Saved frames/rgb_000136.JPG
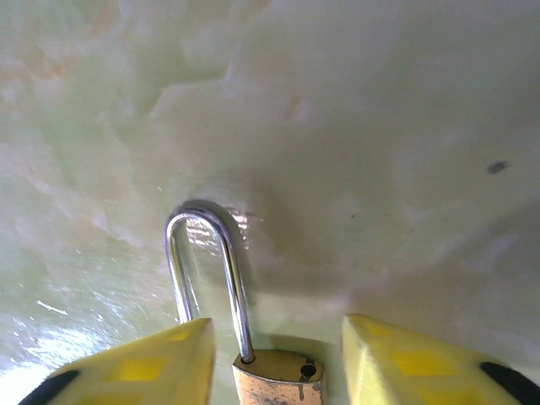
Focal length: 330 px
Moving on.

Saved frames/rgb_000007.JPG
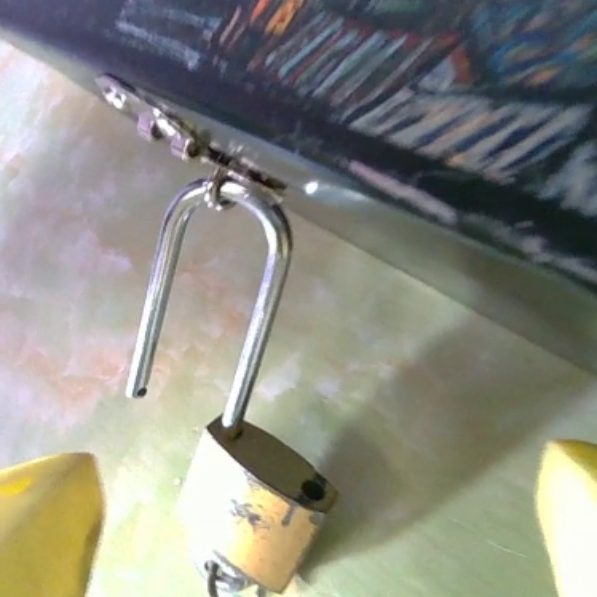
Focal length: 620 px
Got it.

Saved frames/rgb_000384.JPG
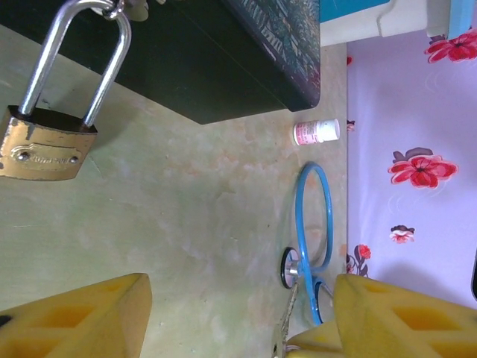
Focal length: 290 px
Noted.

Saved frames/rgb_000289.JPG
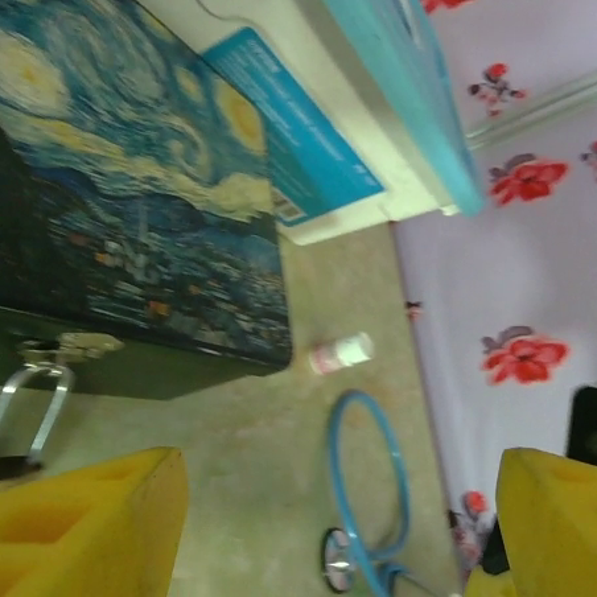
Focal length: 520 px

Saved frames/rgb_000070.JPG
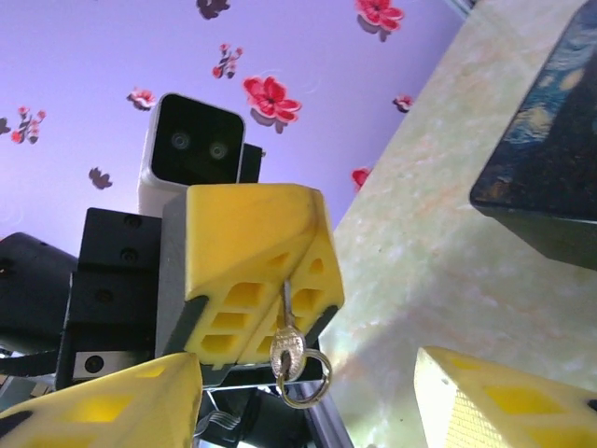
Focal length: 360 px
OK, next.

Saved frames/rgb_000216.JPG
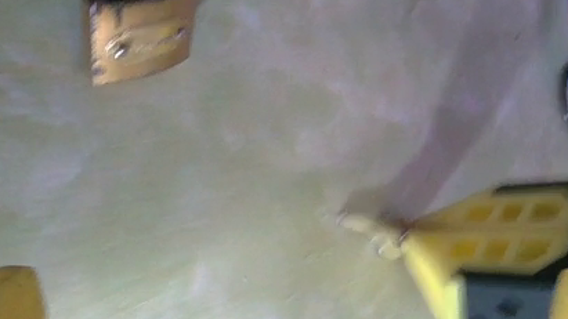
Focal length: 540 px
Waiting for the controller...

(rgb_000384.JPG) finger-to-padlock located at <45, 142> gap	83 millimetres
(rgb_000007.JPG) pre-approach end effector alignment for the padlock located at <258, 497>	left by 12 millimetres / down by 26 millimetres
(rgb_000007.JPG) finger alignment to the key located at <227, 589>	left by 20 millimetres / down by 62 millimetres
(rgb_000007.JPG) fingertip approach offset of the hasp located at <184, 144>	20 millimetres
